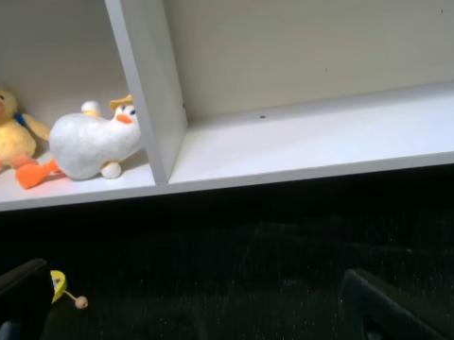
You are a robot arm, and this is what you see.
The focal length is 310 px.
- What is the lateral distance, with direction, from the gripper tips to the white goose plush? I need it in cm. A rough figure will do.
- 12cm to the left
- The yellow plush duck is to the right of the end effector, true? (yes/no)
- no
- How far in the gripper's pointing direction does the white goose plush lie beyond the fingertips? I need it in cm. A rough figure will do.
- 24cm
